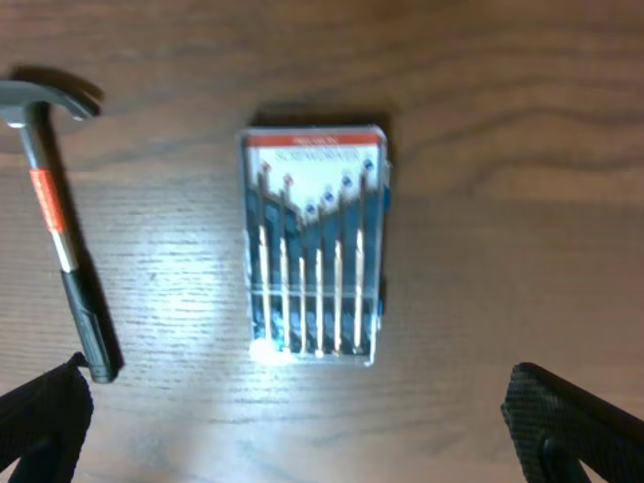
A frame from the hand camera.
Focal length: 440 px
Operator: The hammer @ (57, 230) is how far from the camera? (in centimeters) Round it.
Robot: 23
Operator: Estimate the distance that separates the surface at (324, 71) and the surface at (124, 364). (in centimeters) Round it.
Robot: 22
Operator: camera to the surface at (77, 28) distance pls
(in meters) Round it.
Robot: 0.20
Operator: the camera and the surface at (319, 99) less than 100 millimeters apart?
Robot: no
